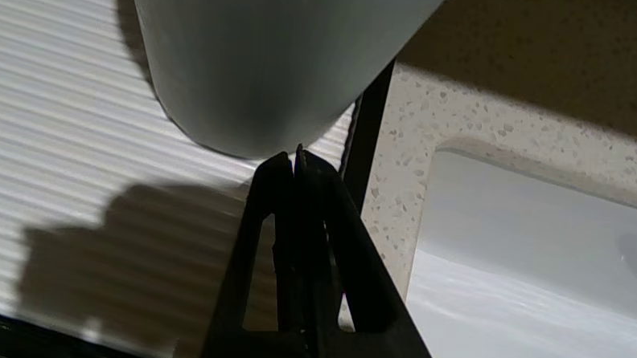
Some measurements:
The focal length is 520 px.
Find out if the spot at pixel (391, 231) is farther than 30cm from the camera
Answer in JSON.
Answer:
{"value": false}
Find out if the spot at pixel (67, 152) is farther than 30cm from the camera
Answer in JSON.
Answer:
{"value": false}
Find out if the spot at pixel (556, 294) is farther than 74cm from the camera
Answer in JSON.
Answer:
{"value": false}
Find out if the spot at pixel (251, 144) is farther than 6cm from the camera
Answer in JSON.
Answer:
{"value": true}
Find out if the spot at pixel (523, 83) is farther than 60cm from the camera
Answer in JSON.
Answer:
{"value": false}
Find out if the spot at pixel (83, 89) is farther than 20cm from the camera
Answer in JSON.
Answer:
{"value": false}
